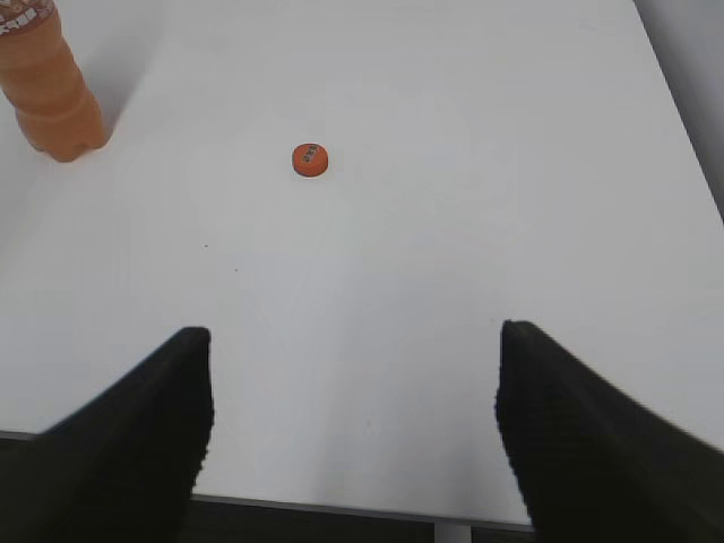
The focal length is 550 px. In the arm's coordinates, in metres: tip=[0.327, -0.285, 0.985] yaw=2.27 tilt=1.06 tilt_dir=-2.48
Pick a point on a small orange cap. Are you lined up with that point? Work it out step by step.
Small orange cap: pixel (310, 155)
Where the gripper would land, going straight down: (331, 540)
Gap right in the image ≈ -0.021 m
Gap up in the image ≈ 0.278 m
Image right, in the arm's axes = (cos(yaw), sin(yaw)) = (cos(2.27), sin(2.27)) = (-0.644, 0.765)
Image up, in the arm's axes = (-sin(yaw), cos(yaw)) = (-0.765, -0.644)
Move = gap right × image right + gap up × image up = -0.021 × (-0.644, 0.765) + 0.278 × (-0.765, -0.644) = (-0.199, -0.195) m
Target = tip + move = (0.327, -0.285) + (-0.199, -0.195) = (0.128, -0.480) m
Length of the move = √((-0.199)² + (-0.195)²) = 0.279 m
Lined up (within 0.02 m)? 0.279 ≥ 0.02, so no
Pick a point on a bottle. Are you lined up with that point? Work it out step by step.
Bottle: pixel (41, 78)
Where the gripper would land, going straight down: (331, 540)
Gap right in the image ≈ -0.216 m
Gap up in the image ≈ 0.294 m
Image right, in the arm's axes = (cos(yaw), sin(yaw)) = (cos(2.27), sin(2.27)) = (-0.644, 0.765)
Image up, in the arm's axes = (-sin(yaw), cos(yaw)) = (-0.765, -0.644)
Move = gap right × image right + gap up × image up = -0.216 × (-0.644, 0.765) + 0.294 × (-0.765, -0.644) = (-0.086, -0.355) m
Target = tip + move = (0.327, -0.285) + (-0.086, -0.355) = (0.241, -0.640) m
Length of the move = √((-0.086)² + (-0.355)²) = 0.365 m
Lined up (within 0.02 m)? 0.365 ≥ 0.02, so no
